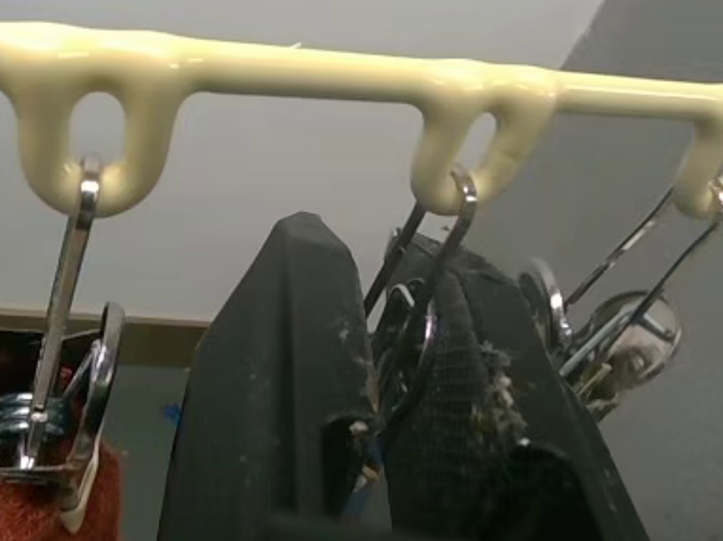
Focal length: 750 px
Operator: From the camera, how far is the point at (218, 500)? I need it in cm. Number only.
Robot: 6.6
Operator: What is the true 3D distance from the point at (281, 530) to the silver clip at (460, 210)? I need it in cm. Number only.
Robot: 5.4
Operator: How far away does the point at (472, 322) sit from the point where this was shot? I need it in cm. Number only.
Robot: 8.0
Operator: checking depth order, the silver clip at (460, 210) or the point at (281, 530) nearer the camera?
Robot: point at (281, 530)
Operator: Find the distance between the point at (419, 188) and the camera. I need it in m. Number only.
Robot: 0.099
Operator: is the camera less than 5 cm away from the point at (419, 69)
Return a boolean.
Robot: False
